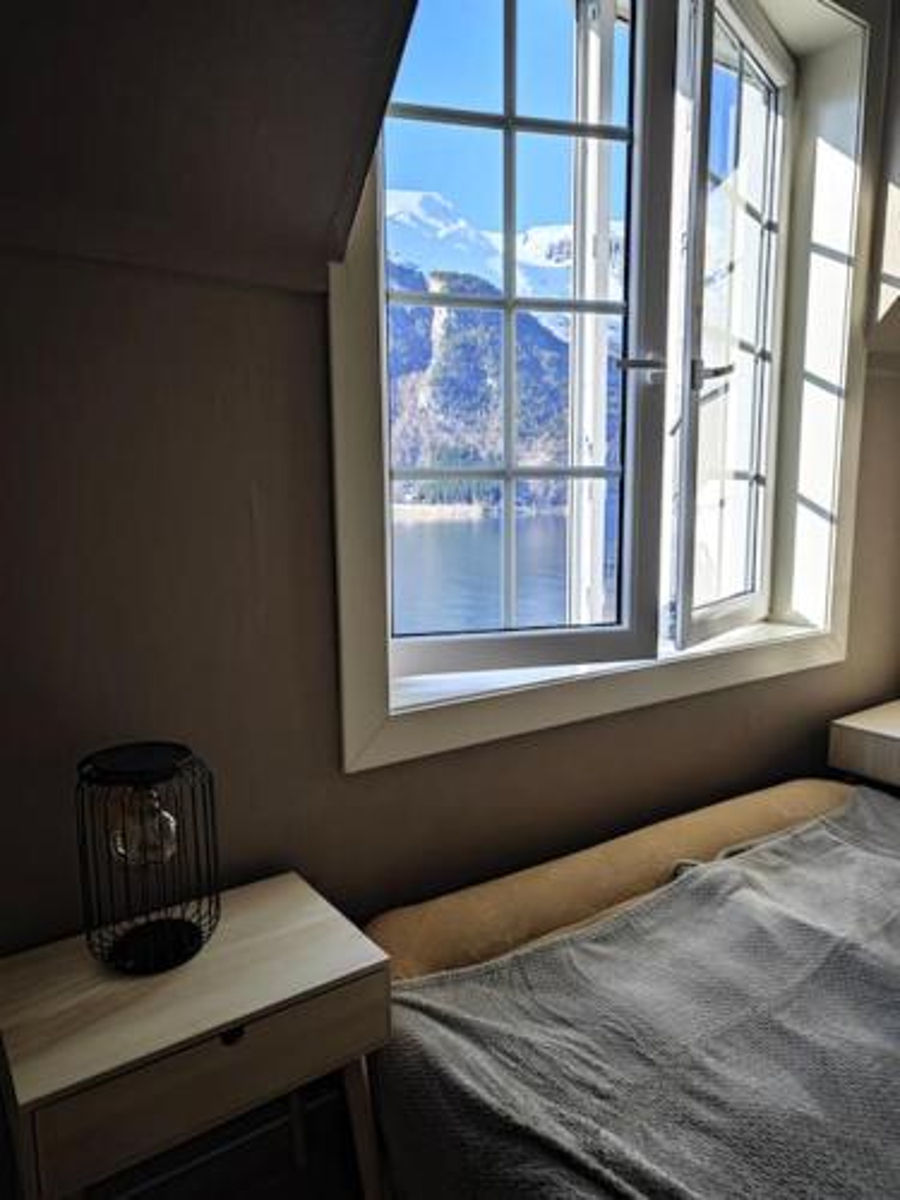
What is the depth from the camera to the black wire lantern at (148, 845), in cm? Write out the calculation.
Edge pixels: (138, 741), (152, 975)
True size across the line of sight ≈ 30.5 cm
Apparent size = sqrt((152 - 138)^2 + (975 - 741)^2) = 234 px
Focal length ≈ 820 px
Depth = focal length * true size / apparent size = 820 * 30.5 / 234 = 106.9 cm
